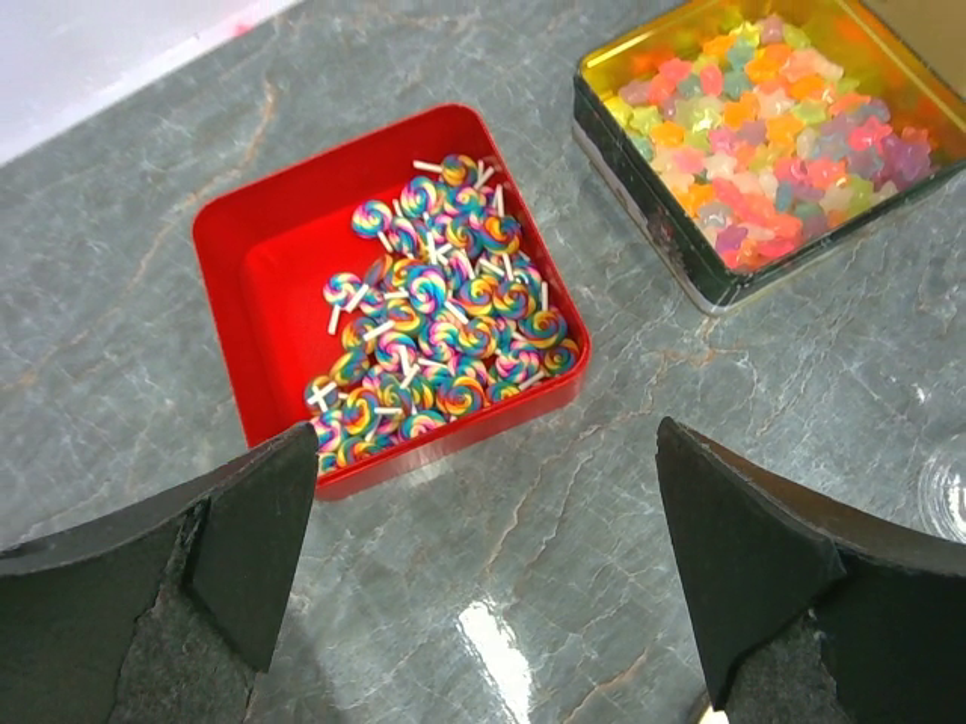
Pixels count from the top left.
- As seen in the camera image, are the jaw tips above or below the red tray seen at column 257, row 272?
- Below.
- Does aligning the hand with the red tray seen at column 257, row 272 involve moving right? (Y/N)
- N.
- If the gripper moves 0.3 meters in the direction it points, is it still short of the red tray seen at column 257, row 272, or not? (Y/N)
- N.
